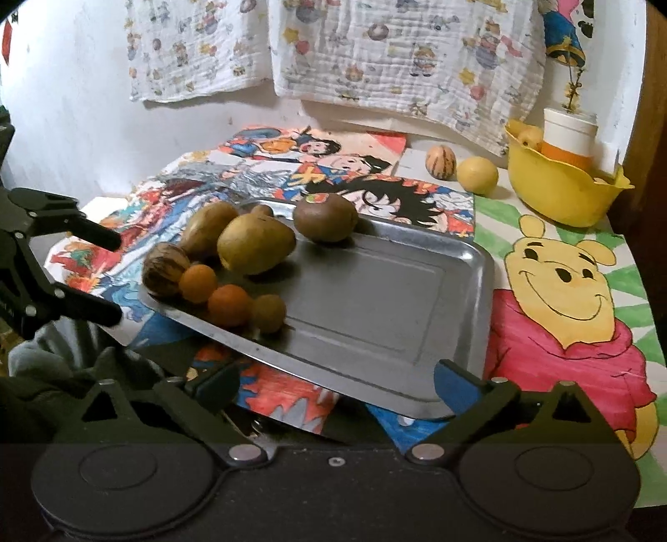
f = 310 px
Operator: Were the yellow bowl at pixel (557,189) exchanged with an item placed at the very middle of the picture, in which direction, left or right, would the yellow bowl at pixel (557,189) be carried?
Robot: left
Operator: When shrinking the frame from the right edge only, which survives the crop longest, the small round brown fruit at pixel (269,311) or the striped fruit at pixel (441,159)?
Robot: the small round brown fruit
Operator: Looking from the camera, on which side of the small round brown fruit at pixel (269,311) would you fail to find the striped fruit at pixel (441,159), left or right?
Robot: left
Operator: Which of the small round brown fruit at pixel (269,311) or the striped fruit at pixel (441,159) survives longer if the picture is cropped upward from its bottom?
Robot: the striped fruit
